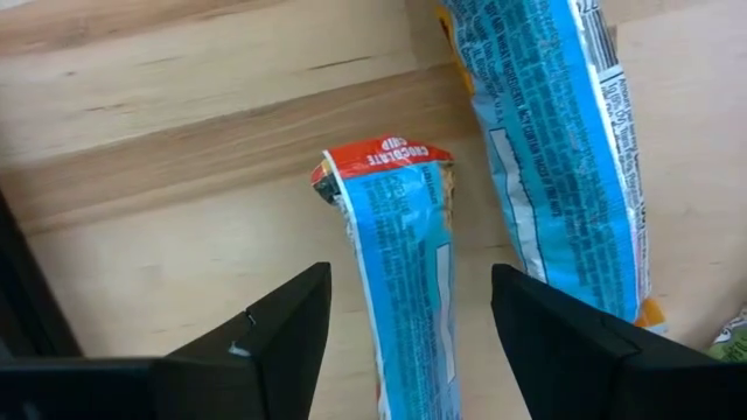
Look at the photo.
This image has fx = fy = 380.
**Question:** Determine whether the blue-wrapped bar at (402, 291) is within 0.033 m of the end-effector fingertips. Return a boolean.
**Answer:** true

